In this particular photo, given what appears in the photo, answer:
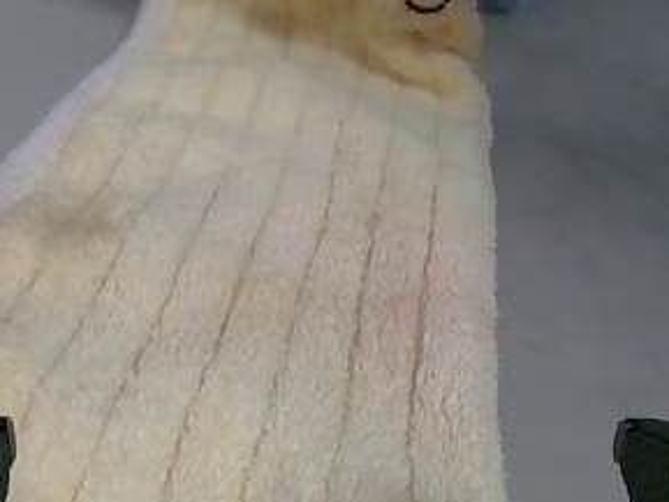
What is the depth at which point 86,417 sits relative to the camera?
143mm

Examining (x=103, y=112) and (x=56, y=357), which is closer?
(x=56, y=357)

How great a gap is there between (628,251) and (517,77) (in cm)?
11.1

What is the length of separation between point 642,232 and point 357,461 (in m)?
0.14

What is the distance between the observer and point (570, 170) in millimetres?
287

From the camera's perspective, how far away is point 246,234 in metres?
0.20

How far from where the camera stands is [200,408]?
0.496ft

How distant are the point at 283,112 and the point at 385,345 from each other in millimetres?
102

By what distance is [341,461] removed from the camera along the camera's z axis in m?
0.15

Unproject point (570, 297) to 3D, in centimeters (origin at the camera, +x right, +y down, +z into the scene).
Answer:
(5.5, 1.2, 22.6)

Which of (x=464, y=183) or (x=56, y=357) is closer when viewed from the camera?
(x=56, y=357)

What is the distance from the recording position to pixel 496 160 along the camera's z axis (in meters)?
0.28

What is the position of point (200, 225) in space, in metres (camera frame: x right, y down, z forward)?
(-0.030, -0.005, 0.202)

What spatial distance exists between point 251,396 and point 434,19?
0.585 feet

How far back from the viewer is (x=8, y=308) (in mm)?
162

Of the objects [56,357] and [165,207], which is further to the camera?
[165,207]

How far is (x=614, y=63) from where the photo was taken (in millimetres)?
374

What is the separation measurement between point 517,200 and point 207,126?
0.09m

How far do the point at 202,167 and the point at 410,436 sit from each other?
3.69 inches

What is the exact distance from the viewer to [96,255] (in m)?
0.18

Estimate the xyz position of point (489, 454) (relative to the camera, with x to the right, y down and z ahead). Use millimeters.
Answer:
(28, 38, 169)
